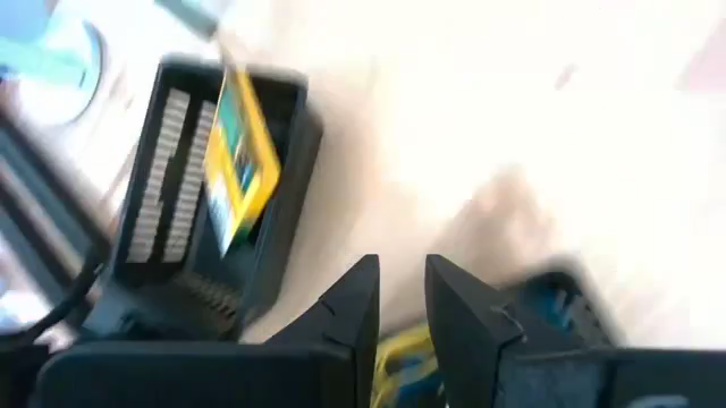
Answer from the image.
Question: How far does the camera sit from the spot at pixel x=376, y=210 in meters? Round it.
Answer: approx. 0.23 m

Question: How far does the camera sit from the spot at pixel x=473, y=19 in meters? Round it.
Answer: approx. 0.21 m

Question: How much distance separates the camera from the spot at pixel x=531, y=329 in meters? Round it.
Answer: approx. 0.06 m

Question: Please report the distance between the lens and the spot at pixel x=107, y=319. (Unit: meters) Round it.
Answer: approx. 0.27 m

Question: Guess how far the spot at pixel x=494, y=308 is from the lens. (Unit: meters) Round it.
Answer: approx. 0.07 m

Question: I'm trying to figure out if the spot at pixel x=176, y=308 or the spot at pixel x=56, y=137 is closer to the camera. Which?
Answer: the spot at pixel x=176, y=308

